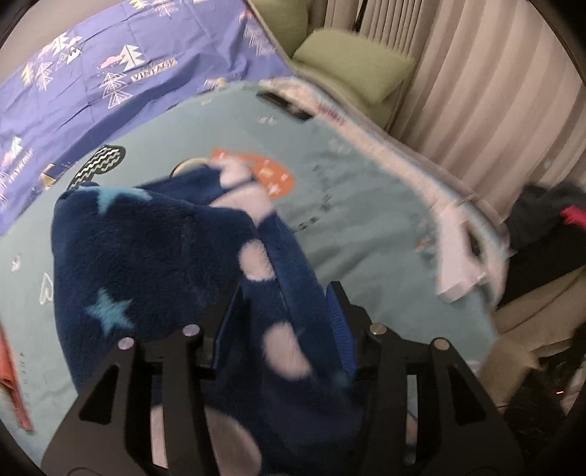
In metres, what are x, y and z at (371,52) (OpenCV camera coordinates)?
(0.356, -0.727, 0.634)

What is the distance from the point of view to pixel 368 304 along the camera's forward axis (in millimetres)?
216

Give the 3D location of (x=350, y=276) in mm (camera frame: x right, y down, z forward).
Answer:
(71, 47, 229)

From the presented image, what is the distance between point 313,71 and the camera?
0.775 meters

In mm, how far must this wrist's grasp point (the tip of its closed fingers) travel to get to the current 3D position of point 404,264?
203

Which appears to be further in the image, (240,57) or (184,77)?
(240,57)

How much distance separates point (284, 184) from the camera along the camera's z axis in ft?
0.955

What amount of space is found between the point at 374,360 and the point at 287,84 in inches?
27.53

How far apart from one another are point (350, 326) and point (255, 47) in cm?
94.8

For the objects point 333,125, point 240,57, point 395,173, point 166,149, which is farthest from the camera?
point 240,57

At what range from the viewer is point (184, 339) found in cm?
6.8

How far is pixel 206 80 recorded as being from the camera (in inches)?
22.28

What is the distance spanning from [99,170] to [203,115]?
232 mm

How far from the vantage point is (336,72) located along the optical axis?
28.83 inches

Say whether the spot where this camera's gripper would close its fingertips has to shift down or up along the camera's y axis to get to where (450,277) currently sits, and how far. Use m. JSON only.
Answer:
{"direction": "down", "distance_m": 0.028}

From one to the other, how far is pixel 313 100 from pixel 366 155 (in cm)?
25.9

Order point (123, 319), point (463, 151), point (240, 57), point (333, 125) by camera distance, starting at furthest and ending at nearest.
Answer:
point (463, 151) → point (240, 57) → point (333, 125) → point (123, 319)

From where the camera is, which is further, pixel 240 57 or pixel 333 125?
pixel 240 57

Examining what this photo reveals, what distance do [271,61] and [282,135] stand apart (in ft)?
1.801

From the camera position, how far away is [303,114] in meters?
0.475

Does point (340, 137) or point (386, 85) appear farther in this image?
point (386, 85)

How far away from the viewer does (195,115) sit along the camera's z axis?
39.0cm

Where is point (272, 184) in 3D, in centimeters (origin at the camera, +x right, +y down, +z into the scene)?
(-1.4, -6.2, 28.8)

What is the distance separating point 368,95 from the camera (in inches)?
27.20

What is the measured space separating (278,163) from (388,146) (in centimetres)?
37.0

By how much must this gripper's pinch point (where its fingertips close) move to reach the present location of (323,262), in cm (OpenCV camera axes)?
(4.3, -0.4, 10.2)

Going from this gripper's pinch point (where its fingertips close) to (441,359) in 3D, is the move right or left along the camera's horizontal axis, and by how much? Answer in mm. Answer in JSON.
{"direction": "right", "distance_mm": 54}
